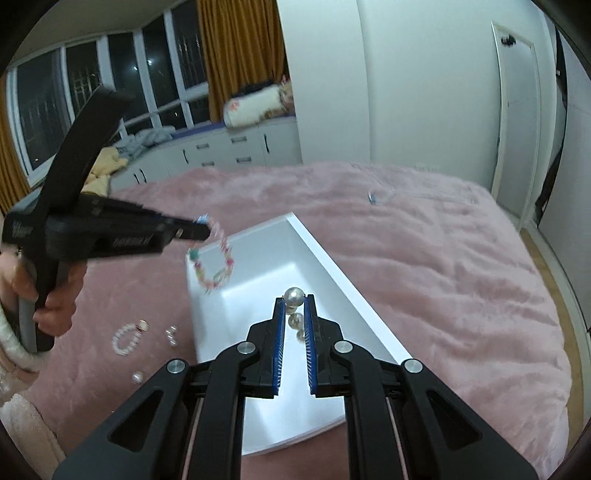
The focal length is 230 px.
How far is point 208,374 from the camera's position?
6.2cm

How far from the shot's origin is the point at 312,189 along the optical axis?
1.919ft

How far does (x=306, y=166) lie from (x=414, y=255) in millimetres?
503

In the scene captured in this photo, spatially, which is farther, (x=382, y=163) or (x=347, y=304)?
(x=382, y=163)

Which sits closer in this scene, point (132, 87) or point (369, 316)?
point (369, 316)

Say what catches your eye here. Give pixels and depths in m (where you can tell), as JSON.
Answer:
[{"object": "pearl earring", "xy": [294, 297], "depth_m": 0.124}, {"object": "loose pearl", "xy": [137, 377], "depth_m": 0.254}, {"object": "bead bracelet", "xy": [216, 264]}, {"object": "small earring", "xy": [172, 334], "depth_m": 0.318}, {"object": "pearl bracelet", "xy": [126, 340]}]

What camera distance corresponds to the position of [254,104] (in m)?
1.33

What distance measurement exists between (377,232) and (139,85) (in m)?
3.16

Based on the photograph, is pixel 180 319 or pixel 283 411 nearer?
pixel 283 411

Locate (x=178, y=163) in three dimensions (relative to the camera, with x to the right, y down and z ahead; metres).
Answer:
(-1.070, -0.750, 1.798)

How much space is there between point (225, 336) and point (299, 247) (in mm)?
174

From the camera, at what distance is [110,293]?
37.2 centimetres

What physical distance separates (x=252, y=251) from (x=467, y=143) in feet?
4.36

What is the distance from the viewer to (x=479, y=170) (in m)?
0.99

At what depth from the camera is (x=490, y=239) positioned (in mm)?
344

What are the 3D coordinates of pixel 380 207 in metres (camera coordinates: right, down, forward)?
(0.191, -0.085, 0.479)

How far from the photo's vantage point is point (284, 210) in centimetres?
53.6

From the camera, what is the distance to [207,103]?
6.462ft
